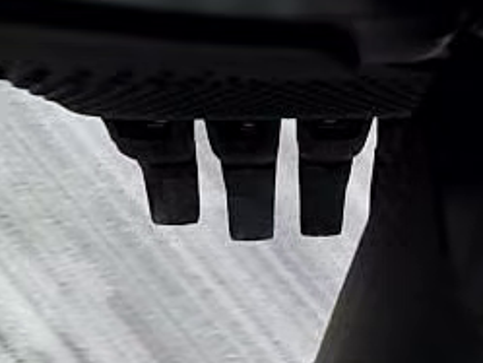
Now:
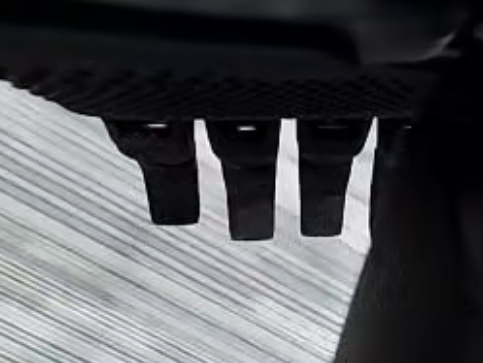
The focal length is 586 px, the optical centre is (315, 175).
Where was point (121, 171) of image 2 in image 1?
hidden
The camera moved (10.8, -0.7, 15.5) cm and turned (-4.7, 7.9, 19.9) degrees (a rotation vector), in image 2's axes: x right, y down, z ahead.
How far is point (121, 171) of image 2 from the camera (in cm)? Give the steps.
Same point in image 1: hidden, so can't triangulate
Depth ≈ 55.9 cm
